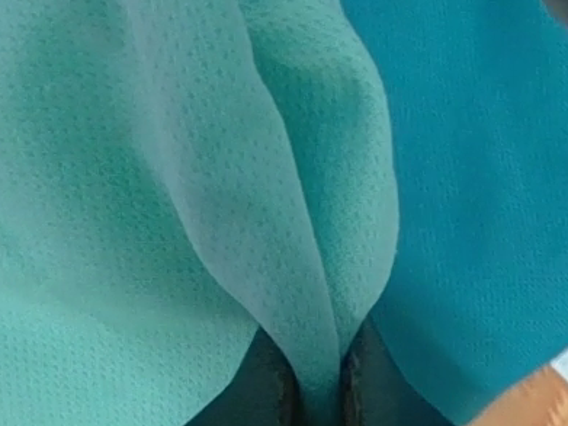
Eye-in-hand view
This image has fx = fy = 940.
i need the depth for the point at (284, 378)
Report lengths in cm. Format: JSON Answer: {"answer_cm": 11.2}
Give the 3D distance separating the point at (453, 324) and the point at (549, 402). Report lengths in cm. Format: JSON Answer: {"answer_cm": 5.5}
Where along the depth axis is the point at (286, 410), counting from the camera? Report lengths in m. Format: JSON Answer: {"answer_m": 0.102}
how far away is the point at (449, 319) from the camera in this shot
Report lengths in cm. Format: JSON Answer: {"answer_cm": 23.9}
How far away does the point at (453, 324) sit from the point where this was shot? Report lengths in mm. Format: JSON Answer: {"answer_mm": 240}
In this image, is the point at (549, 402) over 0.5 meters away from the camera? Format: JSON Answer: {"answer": false}
